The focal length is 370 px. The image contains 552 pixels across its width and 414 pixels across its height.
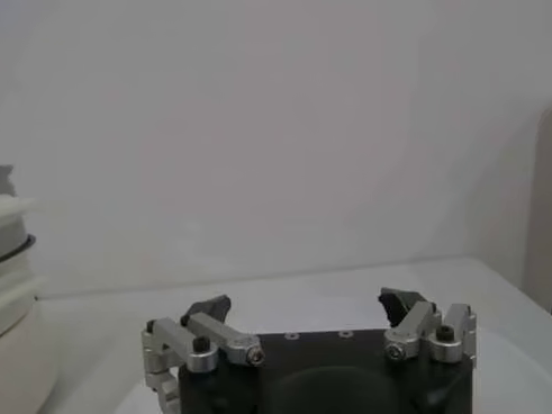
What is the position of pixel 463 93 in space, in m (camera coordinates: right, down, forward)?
(0.257, -0.155, 0.500)

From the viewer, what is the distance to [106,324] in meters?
0.506

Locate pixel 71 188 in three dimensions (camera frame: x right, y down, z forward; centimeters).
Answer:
(-32.2, -2.9, 58.9)

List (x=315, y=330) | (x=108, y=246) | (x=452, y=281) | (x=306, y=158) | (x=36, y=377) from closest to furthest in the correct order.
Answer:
(x=36, y=377), (x=315, y=330), (x=452, y=281), (x=306, y=158), (x=108, y=246)

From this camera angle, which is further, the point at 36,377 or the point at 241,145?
the point at 241,145

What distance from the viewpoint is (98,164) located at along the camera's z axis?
575mm

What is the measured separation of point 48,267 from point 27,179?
150mm

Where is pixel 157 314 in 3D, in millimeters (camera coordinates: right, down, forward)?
(-163, 149, 514)

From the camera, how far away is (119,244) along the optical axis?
60.6 cm

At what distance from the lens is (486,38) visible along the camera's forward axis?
1.574 feet

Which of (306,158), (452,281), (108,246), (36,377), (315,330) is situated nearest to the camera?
(36,377)

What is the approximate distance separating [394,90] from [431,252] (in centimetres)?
24.9

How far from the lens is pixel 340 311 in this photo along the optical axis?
1.456 feet

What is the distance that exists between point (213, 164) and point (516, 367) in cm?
43.8

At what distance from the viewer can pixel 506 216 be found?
1.764ft

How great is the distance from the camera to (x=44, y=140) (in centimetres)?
57.3

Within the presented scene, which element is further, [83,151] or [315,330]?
[83,151]

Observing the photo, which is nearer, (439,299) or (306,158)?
(439,299)

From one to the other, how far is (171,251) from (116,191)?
0.413ft

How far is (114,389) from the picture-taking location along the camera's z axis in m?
0.355

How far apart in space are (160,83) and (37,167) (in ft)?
0.793

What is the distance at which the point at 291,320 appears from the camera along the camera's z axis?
0.438 meters
